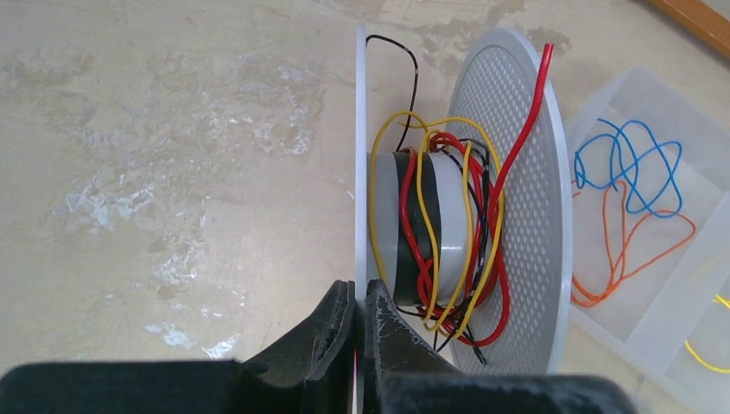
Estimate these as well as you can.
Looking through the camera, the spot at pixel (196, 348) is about 32.9cm away.
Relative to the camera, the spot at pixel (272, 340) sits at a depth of 32.9cm.
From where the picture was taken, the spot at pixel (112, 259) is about 33.4cm away.
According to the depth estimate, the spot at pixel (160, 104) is 34.4cm from the camera.
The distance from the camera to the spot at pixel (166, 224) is 33.6cm.
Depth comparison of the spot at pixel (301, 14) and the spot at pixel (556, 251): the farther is the spot at pixel (301, 14).
